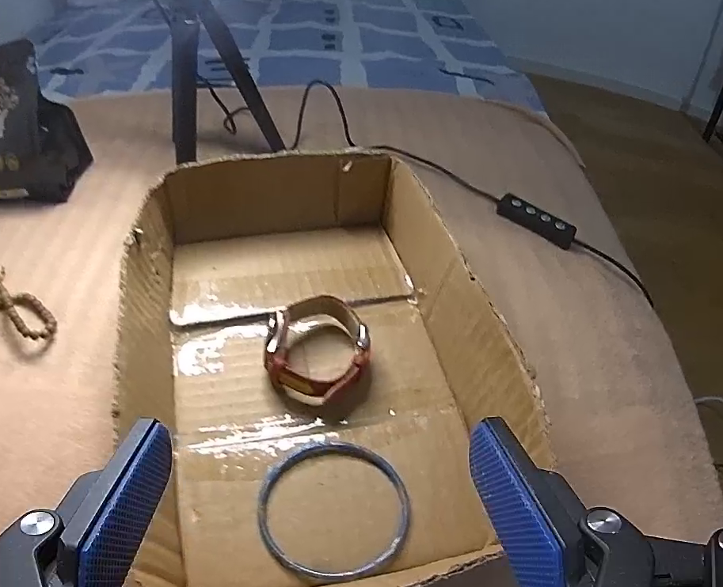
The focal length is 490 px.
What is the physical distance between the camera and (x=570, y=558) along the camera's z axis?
2.65 inches

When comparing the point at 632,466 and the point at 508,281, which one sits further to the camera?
the point at 508,281

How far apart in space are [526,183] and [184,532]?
0.398 metres

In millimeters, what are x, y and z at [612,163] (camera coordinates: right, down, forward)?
(696, -354, 1183)

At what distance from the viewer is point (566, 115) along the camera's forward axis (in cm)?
134.1

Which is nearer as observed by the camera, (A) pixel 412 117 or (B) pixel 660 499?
(B) pixel 660 499

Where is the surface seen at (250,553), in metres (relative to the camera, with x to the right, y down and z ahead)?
(-0.048, 0.117, 0.193)

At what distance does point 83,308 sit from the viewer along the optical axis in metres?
0.284

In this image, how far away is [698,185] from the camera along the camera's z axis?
1182 millimetres

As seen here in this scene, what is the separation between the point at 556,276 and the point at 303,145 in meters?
0.253

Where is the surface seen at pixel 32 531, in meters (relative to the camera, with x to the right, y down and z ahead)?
(-0.055, 0.041, 0.062)

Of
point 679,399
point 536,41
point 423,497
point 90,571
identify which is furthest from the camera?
point 536,41

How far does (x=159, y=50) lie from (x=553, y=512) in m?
0.770

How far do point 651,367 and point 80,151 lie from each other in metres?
0.499

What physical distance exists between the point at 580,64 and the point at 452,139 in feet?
4.665

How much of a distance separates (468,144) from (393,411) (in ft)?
1.031

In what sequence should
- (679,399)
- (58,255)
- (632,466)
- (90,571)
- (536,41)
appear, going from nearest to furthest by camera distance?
(90,571) → (632,466) → (679,399) → (58,255) → (536,41)

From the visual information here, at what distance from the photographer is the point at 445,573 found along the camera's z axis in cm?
14.5

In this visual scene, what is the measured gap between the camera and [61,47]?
0.667m

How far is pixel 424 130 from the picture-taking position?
47.5cm

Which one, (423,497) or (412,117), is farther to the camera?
(412,117)

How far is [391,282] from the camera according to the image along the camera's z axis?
0.316 m

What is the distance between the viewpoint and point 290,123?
1.519 ft
